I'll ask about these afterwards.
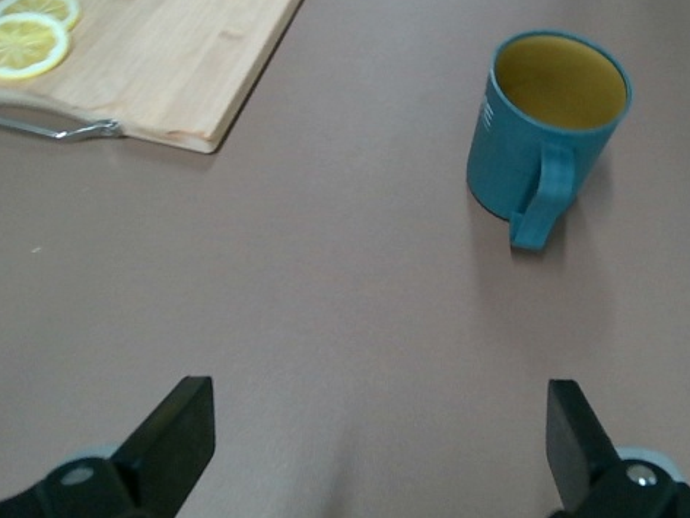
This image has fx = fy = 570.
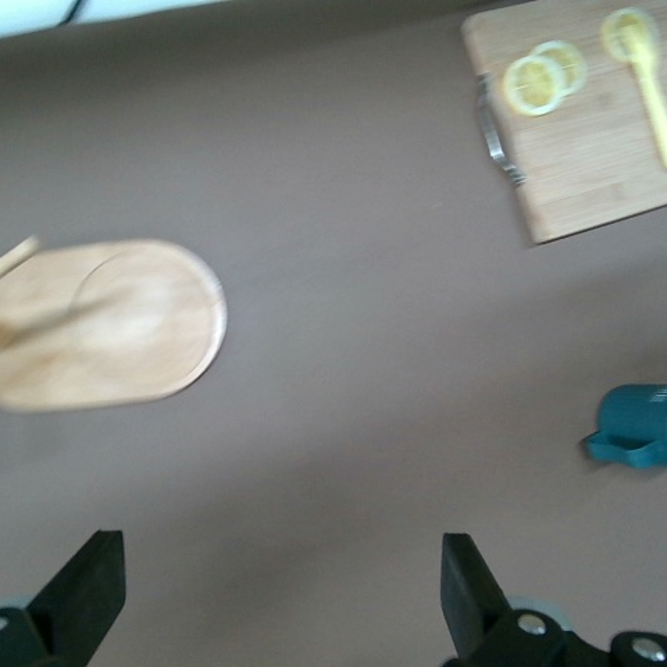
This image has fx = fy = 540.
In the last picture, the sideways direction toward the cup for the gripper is right.
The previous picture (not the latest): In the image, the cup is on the right.
